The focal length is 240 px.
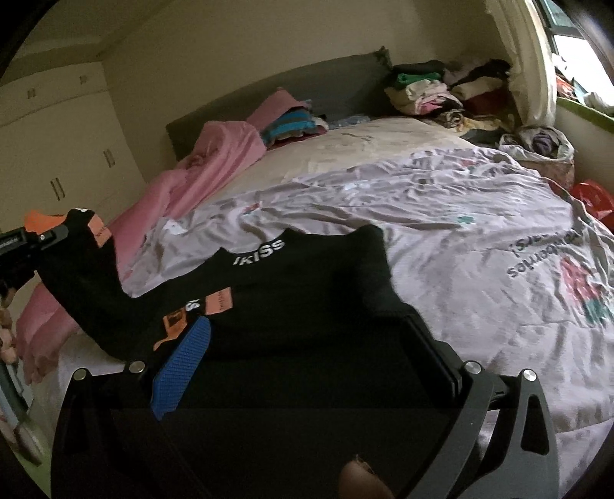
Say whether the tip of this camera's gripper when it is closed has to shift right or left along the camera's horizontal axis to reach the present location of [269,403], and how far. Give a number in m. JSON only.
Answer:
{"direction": "left", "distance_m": 0.033}

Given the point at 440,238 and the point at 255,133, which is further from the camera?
the point at 255,133

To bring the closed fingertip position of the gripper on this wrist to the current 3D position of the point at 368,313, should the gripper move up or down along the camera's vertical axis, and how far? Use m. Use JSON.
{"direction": "down", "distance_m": 0.024}

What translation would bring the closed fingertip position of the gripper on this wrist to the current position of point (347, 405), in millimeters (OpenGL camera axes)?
(33, -89, -32)

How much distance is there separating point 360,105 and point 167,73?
202.7 centimetres

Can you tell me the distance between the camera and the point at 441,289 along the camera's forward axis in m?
0.235

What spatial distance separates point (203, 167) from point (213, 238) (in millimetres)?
708

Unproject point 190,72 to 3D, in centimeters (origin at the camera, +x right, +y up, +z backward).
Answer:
(-114.4, 179.8, -163.8)

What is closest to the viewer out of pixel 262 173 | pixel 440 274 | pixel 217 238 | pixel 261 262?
pixel 440 274

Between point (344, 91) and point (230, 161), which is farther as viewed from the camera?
point (344, 91)

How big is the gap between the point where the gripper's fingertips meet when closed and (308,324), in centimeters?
12.5

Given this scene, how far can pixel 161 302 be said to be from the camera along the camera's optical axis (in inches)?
13.64

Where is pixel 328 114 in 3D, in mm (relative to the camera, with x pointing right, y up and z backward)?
(187, 1112, -1677)

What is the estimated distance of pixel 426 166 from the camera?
20.06 inches

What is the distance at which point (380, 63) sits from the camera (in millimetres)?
1409

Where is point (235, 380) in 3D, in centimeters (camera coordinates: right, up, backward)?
(-7.2, -13.2, -20.9)

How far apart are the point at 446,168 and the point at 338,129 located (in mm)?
1140

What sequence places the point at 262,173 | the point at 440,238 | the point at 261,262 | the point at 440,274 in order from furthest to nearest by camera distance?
the point at 262,173, the point at 261,262, the point at 440,238, the point at 440,274

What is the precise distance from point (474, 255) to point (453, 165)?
0.351 metres

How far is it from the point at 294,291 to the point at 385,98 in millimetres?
1927

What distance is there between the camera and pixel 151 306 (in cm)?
34.4

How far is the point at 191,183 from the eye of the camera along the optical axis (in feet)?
3.089

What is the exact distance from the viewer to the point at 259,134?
1.475 metres

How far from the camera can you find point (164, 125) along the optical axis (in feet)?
6.364

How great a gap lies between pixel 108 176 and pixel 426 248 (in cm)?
288.2

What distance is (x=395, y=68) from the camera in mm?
1177

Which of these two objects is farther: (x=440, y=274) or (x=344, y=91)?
(x=344, y=91)
